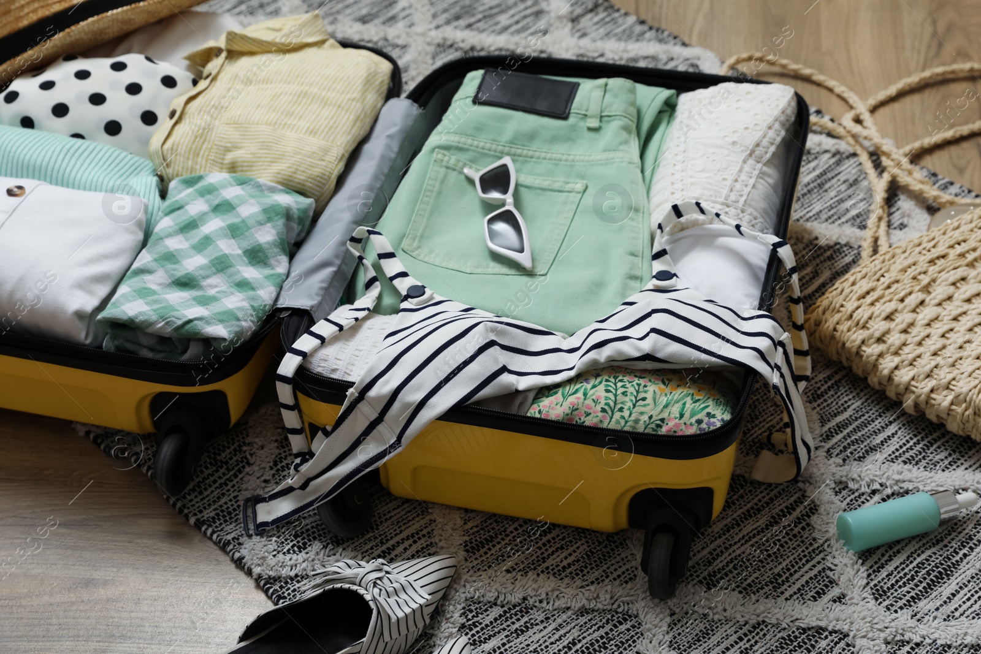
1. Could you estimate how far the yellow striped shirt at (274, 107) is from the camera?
Its depth is about 134.1 cm.
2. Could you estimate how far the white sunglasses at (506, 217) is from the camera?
Its depth is about 127.1 cm.
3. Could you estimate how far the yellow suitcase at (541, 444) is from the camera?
Its depth is about 112.0 cm.
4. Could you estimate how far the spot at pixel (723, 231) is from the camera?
Its depth is about 123.3 cm.
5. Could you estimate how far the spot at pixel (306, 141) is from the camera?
Its depth is about 131.9 cm.
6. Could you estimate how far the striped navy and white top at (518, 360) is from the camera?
Its depth is about 115.1 cm.
